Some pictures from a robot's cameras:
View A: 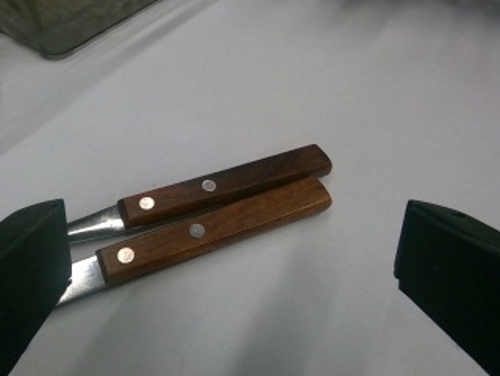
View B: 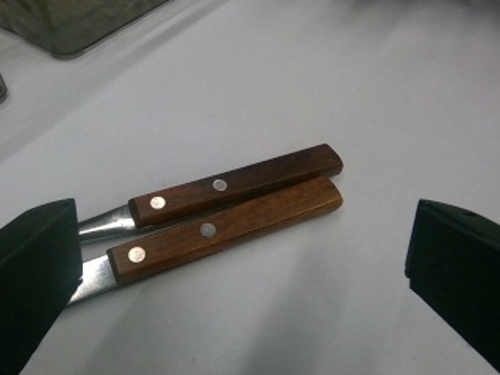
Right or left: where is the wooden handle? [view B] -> left
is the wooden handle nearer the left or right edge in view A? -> left
